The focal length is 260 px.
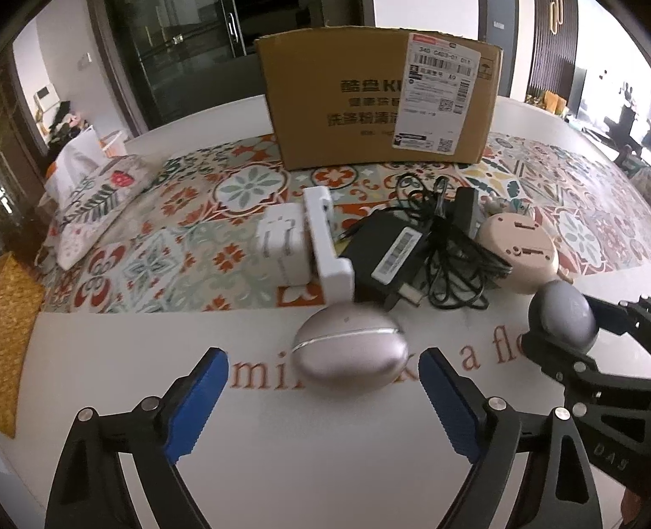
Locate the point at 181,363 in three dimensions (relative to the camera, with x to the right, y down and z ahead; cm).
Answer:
(-10.2, 6.8, 15.3)

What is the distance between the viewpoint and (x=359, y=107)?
0.211 m

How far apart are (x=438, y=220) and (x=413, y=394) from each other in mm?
111

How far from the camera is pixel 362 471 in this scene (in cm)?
10.6

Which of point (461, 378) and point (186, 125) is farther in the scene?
point (186, 125)

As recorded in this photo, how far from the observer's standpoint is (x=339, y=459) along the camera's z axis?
11.2 centimetres

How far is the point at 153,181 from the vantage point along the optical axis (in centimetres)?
32.3

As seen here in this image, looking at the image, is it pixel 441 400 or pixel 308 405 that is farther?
pixel 308 405

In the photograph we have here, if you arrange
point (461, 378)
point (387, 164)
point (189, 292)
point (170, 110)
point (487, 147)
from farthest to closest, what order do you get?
1. point (170, 110)
2. point (487, 147)
3. point (387, 164)
4. point (189, 292)
5. point (461, 378)

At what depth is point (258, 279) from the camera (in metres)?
0.189

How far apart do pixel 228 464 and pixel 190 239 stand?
0.197 meters

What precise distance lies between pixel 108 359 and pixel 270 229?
18.5 centimetres

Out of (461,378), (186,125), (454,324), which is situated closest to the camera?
(461,378)

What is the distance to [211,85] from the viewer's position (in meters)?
1.204

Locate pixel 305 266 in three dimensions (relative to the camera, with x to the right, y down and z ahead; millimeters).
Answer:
(-13, 1, 162)

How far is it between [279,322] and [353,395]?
0.067 m

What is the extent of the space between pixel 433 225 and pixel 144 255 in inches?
10.48

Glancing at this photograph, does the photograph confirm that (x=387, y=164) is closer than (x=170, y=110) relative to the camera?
Yes

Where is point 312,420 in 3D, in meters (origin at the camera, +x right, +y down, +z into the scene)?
(-0.007, 0.087, 0.127)

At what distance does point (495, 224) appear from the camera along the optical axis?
0.159 meters

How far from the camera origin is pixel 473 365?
0.438 feet

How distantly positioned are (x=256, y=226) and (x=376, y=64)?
18.4 cm

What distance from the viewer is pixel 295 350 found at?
0.130 metres
